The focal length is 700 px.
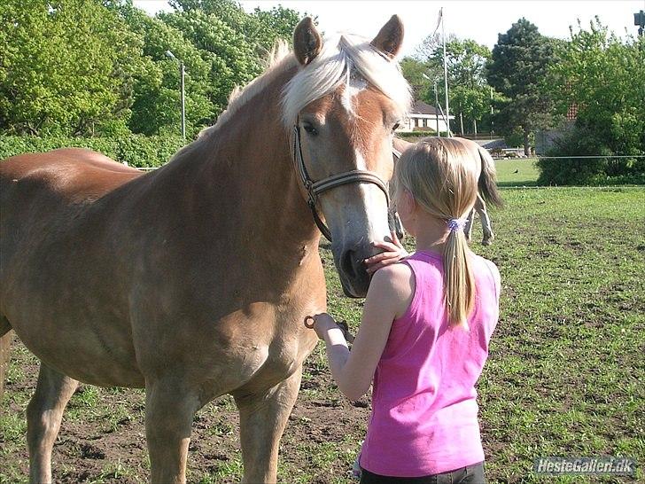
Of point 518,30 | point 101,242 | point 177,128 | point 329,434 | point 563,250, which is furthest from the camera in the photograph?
point 518,30

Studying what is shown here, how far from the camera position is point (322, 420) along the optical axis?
4.70m

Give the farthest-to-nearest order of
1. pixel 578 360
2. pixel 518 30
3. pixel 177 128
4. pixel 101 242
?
pixel 518 30 → pixel 177 128 → pixel 578 360 → pixel 101 242

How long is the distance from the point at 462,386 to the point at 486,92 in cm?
7401

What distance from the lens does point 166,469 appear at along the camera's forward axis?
274 cm

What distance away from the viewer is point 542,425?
448 cm

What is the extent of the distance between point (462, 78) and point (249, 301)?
255 feet

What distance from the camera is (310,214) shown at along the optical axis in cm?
262

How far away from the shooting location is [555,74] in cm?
3200

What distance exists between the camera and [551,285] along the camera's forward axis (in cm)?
842

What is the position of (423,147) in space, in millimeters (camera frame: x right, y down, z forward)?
(281, -261, 1940)

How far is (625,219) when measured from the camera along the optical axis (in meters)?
14.6

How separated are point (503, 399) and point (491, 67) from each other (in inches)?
2355

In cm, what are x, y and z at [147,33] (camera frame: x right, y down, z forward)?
(-1264, -1507, 5066)

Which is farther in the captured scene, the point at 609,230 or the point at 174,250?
the point at 609,230

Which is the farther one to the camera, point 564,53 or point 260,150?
point 564,53

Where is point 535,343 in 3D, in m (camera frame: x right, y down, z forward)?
(1.90, 0.90, 6.24)

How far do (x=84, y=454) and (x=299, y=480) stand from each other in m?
1.38

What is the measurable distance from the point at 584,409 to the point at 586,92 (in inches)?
1089

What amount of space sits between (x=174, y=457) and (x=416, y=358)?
4.25ft

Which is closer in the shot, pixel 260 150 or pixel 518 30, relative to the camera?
pixel 260 150

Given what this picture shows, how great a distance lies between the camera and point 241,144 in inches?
110

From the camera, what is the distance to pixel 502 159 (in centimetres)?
5341
